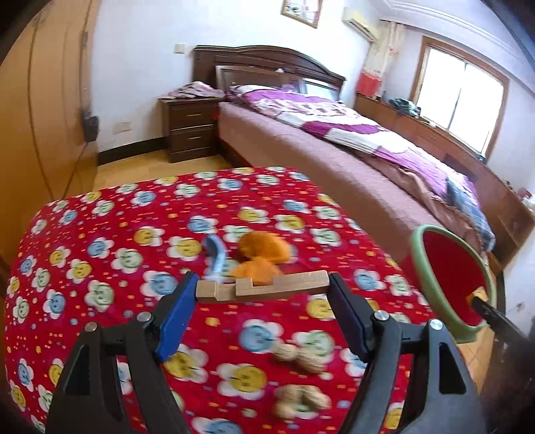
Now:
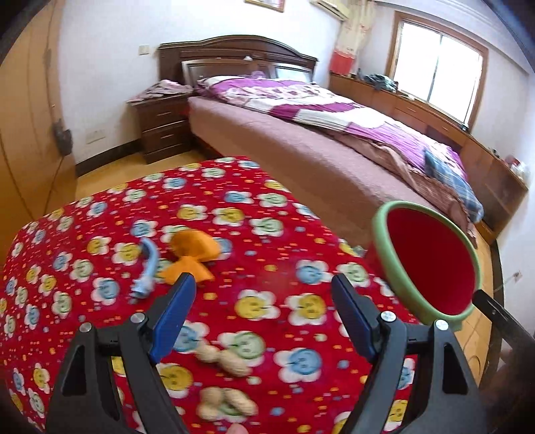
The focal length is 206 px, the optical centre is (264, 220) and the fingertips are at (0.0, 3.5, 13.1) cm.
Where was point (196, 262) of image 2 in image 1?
[271, 264]
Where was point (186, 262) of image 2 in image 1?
[261, 263]
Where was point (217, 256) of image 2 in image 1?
[289, 259]
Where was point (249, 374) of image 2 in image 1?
[323, 370]
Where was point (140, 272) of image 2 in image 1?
[203, 269]
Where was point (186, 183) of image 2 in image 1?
[242, 186]
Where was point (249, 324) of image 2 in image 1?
[320, 324]
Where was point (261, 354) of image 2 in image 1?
[332, 351]
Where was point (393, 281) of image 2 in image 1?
[428, 293]
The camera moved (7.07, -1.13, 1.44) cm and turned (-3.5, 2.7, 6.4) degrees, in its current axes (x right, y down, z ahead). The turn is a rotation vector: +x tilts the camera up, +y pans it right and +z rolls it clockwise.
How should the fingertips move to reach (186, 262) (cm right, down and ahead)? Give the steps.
In image 1: (261, 263)
Lens distortion: too large to triangulate
Depth ≈ 19.9 cm
Right of the camera ≈ -8.1 cm
Down from the camera ≈ 4.3 cm
From the fingertips = (right, down, depth) - fingertips = (-8.1, 4.3, 19.9) - (0.0, 3.5, 13.1) = (-8.1, 0.8, 6.8) cm
Would closing now pinch that exact spot? no
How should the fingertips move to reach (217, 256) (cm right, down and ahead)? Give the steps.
In image 1: (289, 259)
Lens distortion: small
Corrected for the turn = (289, 259) rotated by (3.5, -2.7, -6.4) degrees = (282, 244)
Parallax in x = 282 - 217 = 65 px
Pixels from centre = 282 - 264 = 18 px
Depth = (focal length · move right - pixels from centre · move ahead) / parallax = (206 · 7.07 - 18 · 1.44) / 65 = (1456.42 - 25.92) / 65 = 1430.5 / 65 = 22.0 cm
Right of the camera ≈ -5.3 cm
Down from the camera ≈ 3.9 cm
From the fingertips = (right, down, depth) - fingertips = (-5.3, 3.9, 22.0) - (0.0, 3.5, 13.1) = (-5.3, 0.4, 8.9) cm
Would closing now pinch that exact spot? no
